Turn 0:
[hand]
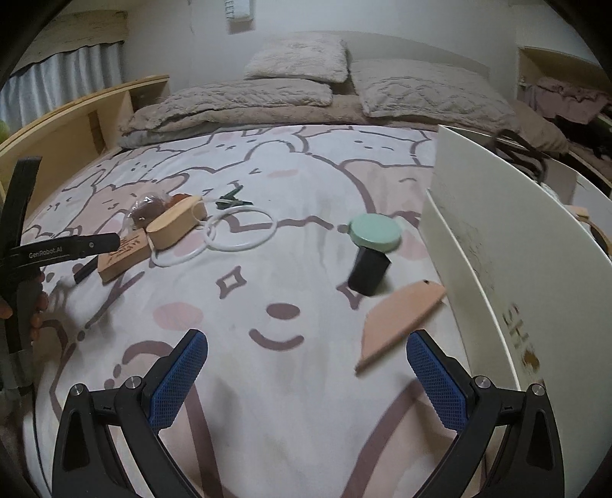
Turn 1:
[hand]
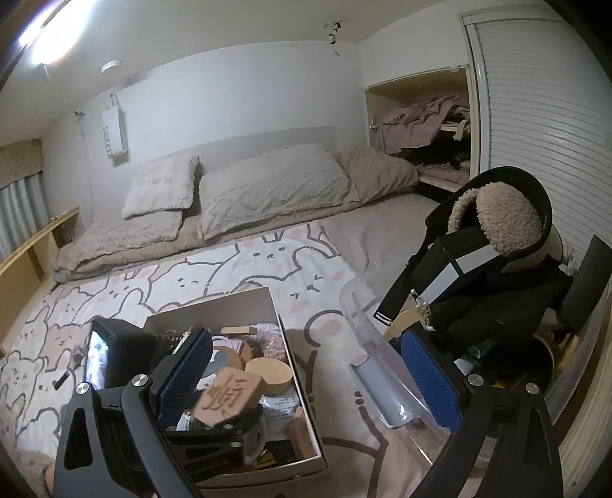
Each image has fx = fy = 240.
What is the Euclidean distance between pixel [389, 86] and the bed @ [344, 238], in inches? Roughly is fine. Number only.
39

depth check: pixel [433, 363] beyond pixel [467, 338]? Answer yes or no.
No

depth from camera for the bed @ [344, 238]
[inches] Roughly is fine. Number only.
30

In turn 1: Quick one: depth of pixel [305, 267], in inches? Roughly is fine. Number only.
26

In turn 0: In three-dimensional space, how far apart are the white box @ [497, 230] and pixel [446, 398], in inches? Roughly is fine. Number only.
4

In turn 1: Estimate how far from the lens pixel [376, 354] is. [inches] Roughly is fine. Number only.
7

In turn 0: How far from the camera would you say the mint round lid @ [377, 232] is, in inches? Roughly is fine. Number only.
8

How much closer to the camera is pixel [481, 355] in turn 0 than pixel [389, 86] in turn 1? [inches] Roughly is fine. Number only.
35

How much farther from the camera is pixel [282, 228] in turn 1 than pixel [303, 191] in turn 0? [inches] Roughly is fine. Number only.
25

